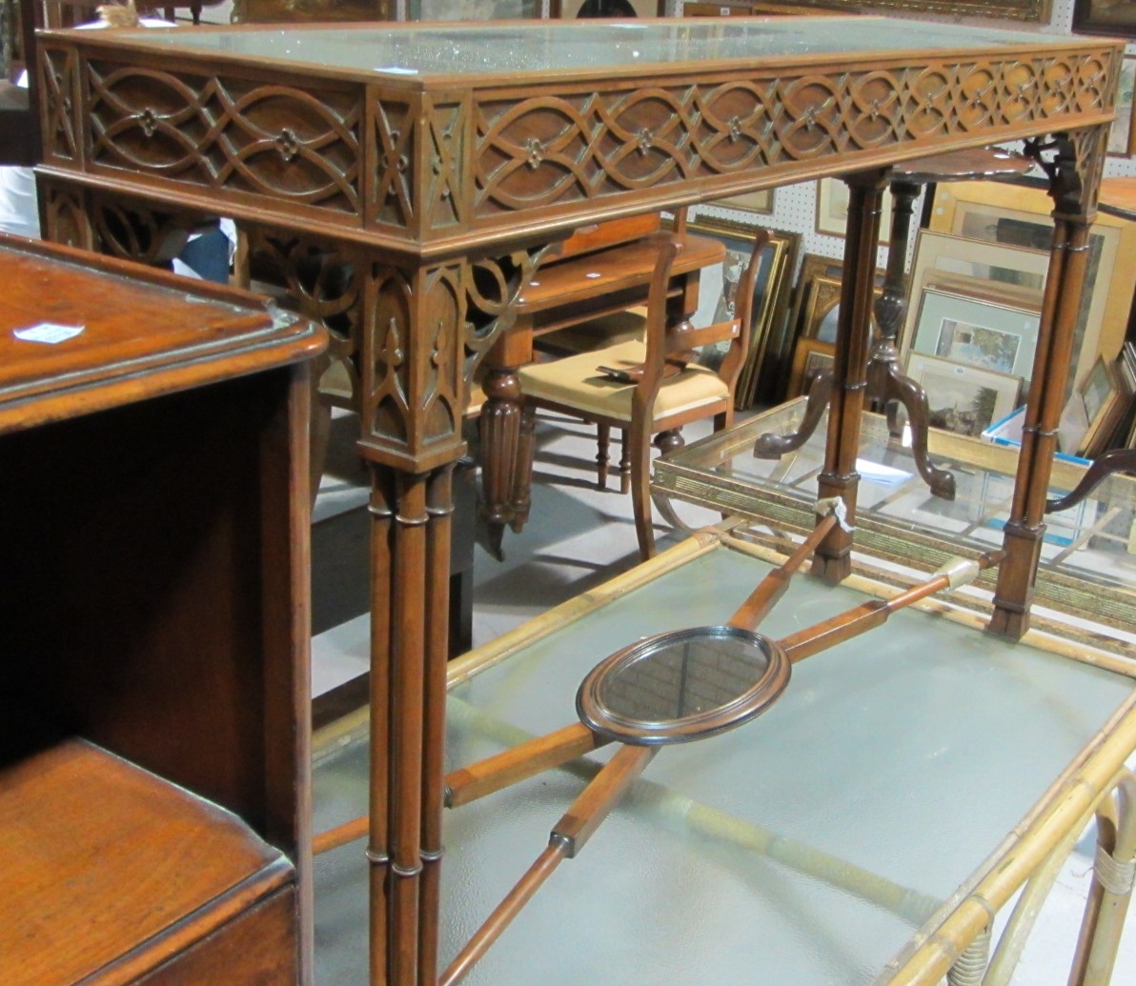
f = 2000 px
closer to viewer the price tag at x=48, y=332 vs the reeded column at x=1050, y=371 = the price tag
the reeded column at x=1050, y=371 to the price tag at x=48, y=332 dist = 1.74 m
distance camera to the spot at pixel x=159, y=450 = 1.48 m
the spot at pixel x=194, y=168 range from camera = 1.66 m
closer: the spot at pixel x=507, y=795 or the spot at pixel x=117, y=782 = the spot at pixel x=117, y=782
